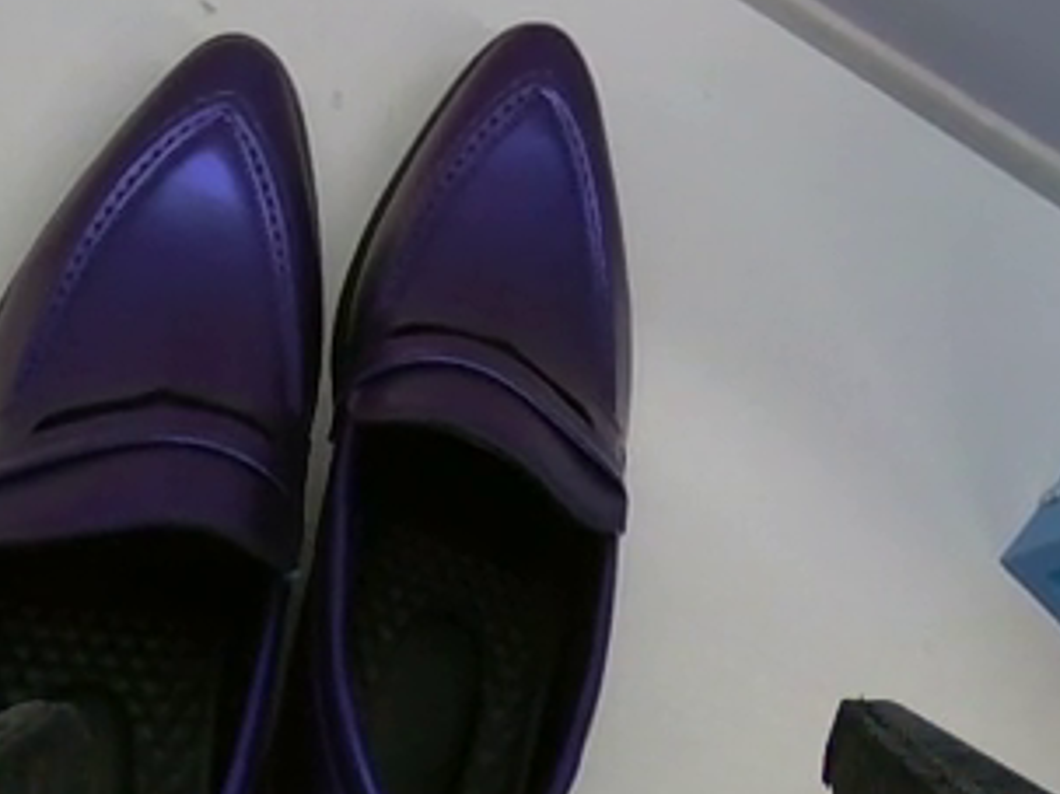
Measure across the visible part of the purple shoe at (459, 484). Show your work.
True size ≈ 8.4 cm
Edges: (332, 464), (626, 511)
Size in the image = sqrt((626 - 332)^2 + (511 - 464)^2) = 298 px
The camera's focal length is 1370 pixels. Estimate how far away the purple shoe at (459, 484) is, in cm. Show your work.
Distance = focal length * true size / size in the image = 1370 * 8.4 / 298 = 38.6 cm
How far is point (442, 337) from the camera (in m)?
0.38
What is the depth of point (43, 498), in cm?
33.3
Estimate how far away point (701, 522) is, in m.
0.47
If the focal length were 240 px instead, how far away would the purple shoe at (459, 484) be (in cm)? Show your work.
Distance = focal length * true size / size in the image = 240 * 8.4 / 298 = 6.8 cm
